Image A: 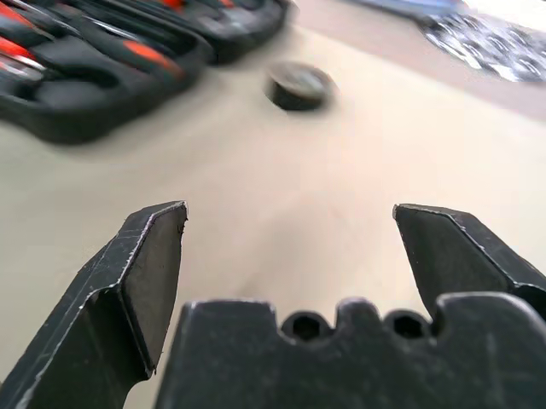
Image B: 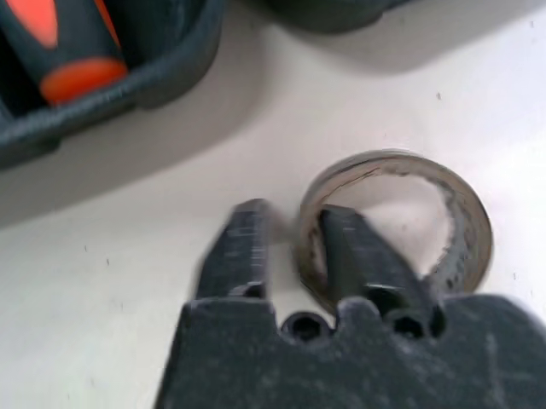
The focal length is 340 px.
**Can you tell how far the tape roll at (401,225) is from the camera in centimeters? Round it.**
11 centimeters

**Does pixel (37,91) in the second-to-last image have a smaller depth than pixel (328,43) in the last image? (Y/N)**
N

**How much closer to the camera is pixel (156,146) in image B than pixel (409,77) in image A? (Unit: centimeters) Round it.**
23 centimeters

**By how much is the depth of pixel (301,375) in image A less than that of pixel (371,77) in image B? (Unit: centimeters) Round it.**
7 centimeters

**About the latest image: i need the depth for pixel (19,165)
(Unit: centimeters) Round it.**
11 centimeters

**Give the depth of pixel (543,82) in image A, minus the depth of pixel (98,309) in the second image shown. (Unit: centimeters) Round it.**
28 centimeters

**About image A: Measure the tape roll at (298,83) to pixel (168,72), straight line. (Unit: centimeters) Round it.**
10 centimeters

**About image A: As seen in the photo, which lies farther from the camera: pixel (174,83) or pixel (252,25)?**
pixel (252,25)

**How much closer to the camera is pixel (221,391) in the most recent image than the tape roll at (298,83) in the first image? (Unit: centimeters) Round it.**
22 centimeters

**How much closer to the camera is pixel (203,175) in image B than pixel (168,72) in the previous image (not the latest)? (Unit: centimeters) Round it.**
12 centimeters

